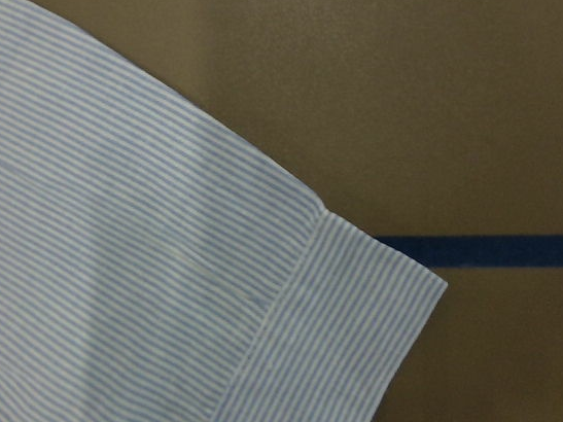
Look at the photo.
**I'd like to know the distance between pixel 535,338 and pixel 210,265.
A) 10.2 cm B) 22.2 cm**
A)

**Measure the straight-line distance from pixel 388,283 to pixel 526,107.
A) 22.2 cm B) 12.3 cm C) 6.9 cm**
C)

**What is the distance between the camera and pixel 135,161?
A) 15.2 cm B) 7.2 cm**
A)

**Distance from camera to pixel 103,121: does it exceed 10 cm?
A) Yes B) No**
A)

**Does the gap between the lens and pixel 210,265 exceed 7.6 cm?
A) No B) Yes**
B)

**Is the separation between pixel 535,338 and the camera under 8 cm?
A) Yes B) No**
B)

